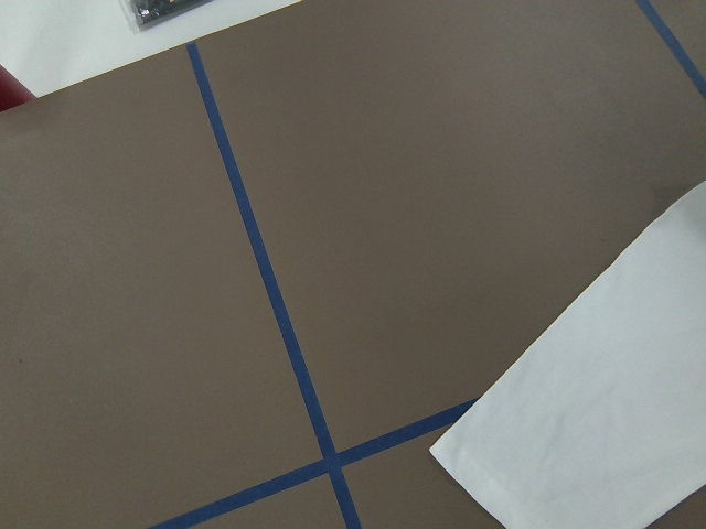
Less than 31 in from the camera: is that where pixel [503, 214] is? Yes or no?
Yes.
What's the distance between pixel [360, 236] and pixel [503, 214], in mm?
About 117 mm.
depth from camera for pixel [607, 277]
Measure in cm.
About 39.4 cm.
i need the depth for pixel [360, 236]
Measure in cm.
About 41.9 cm.
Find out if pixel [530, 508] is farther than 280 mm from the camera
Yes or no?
Yes.
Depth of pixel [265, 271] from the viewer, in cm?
About 41.6 cm.
